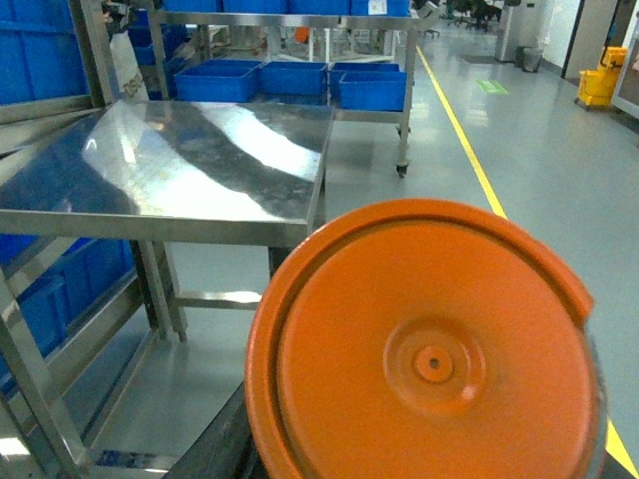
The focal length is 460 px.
Work out whether the point at (x=1, y=81) or the round orange cap at (x=431, y=365) is the more distant one.
=> point at (x=1, y=81)
